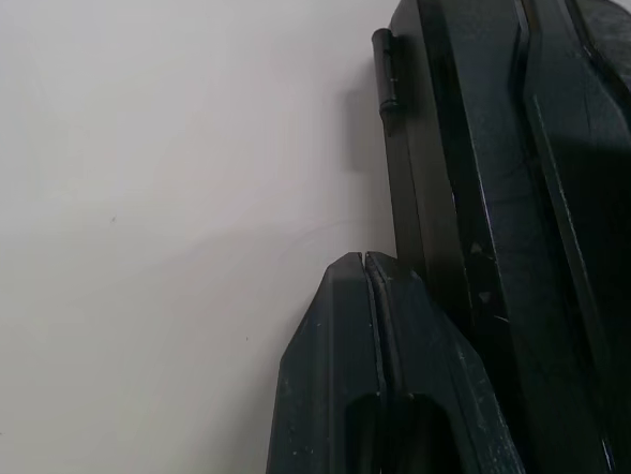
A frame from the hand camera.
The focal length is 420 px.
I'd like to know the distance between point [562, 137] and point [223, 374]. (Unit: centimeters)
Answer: 8.9 cm
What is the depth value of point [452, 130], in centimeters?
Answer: 8.6 cm
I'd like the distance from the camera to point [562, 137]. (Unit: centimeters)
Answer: 9.0 cm
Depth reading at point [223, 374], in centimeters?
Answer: 8.9 cm
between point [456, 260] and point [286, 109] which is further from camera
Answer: Point [286, 109]
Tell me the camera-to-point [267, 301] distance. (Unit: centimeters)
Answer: 9.7 cm
